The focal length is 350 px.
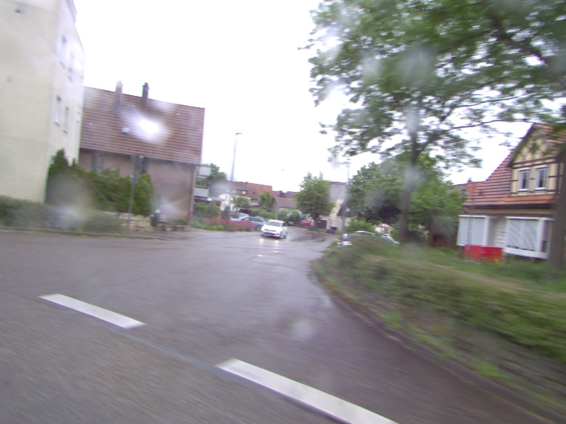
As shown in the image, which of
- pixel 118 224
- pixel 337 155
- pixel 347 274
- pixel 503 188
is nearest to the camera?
pixel 347 274

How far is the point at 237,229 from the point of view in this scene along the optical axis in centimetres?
3339

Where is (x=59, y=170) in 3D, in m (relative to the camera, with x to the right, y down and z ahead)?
(-10.29, -1.86, 16.88)

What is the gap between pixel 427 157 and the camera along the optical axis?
43.0 ft

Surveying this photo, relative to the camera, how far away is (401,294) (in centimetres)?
530

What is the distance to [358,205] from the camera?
59.3 meters

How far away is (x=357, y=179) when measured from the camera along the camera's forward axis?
58.7 meters

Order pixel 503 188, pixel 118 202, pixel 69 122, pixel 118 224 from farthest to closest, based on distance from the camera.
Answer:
pixel 503 188 → pixel 69 122 → pixel 118 202 → pixel 118 224

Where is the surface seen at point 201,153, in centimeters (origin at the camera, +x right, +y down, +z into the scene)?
(-699, -485, 3079)

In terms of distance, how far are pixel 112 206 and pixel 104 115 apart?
16336mm

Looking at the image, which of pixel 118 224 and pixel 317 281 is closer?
pixel 317 281

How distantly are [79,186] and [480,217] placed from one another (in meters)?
24.9

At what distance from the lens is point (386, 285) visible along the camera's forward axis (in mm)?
5834

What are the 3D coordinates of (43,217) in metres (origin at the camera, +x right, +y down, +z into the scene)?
(-7.84, 0.18, 11.96)

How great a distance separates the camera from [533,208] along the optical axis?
20.8m

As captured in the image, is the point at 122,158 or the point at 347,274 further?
the point at 122,158

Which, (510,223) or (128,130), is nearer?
(510,223)

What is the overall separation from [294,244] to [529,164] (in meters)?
16.9

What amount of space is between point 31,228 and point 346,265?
32.6 ft

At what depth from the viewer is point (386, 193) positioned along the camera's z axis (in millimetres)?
39454

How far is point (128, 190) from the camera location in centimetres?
1817

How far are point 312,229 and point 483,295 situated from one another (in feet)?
210

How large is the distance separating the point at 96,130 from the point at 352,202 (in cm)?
3964
